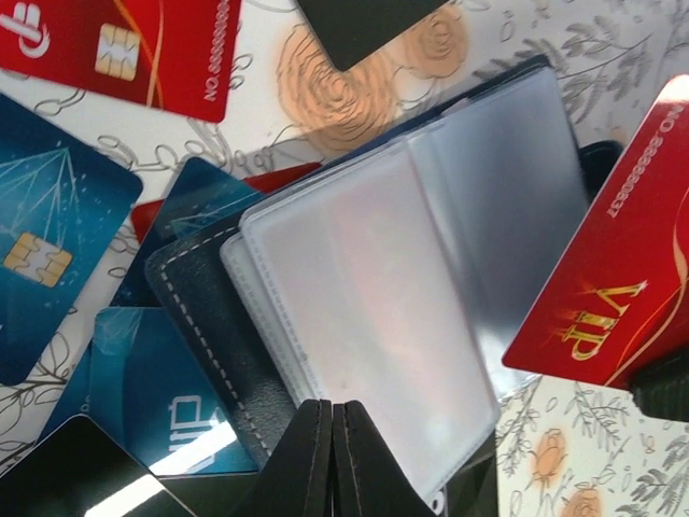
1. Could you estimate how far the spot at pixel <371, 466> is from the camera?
~6.4 cm
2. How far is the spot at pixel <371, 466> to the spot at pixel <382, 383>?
~6.1 cm
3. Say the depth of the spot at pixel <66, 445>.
~10.0 cm
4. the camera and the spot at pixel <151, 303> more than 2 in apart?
yes
